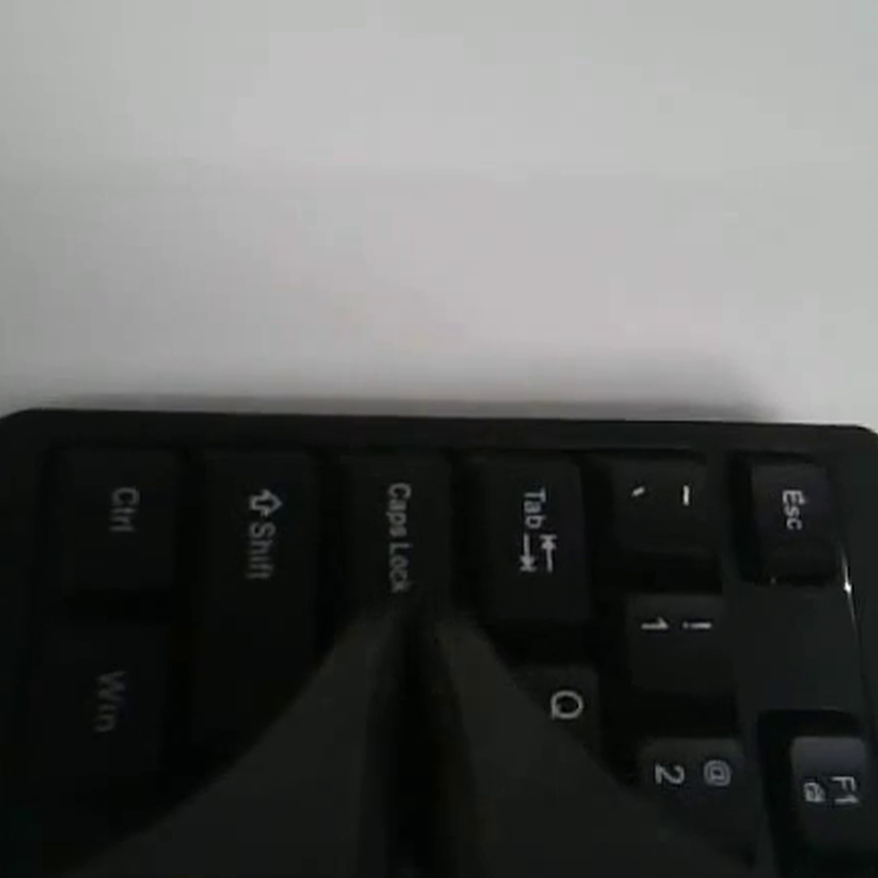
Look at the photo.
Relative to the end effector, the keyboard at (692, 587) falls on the right.
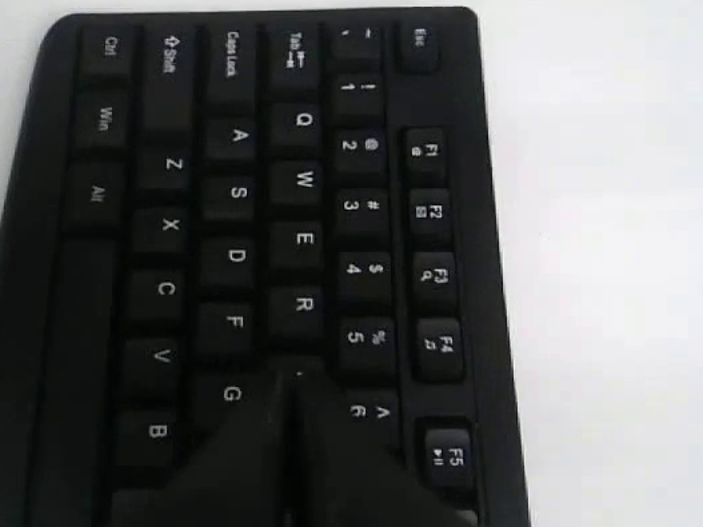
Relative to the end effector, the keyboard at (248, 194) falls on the left.
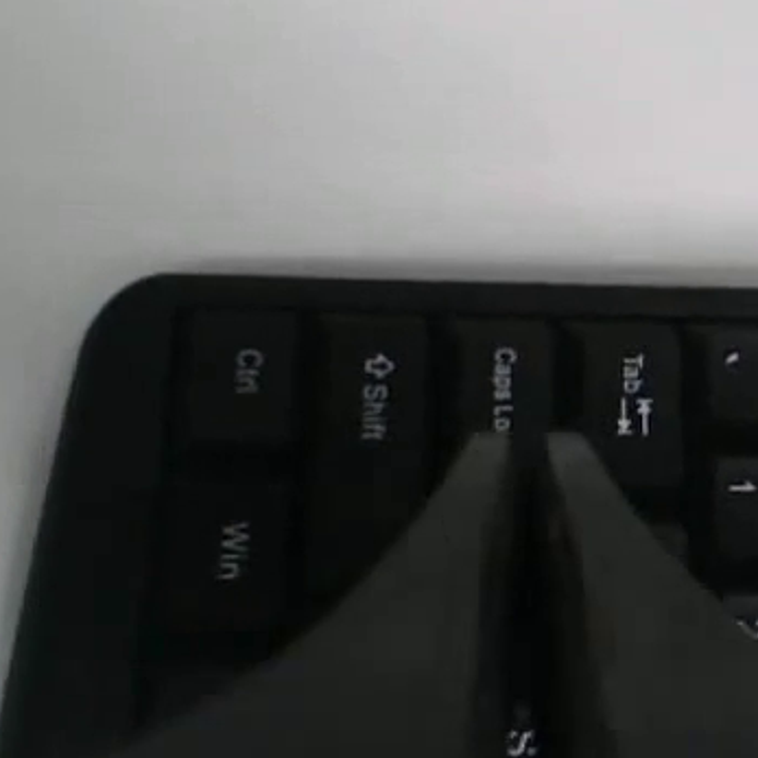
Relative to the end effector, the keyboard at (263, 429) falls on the left.
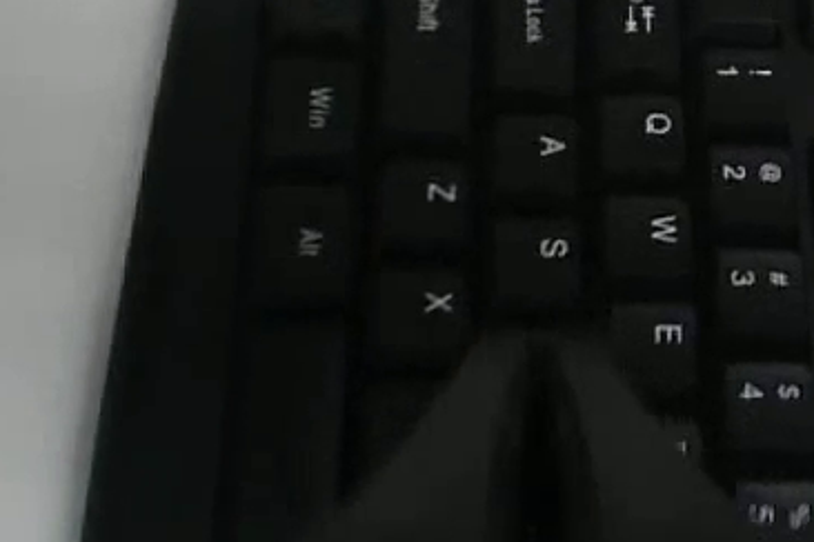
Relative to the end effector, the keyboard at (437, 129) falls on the left.
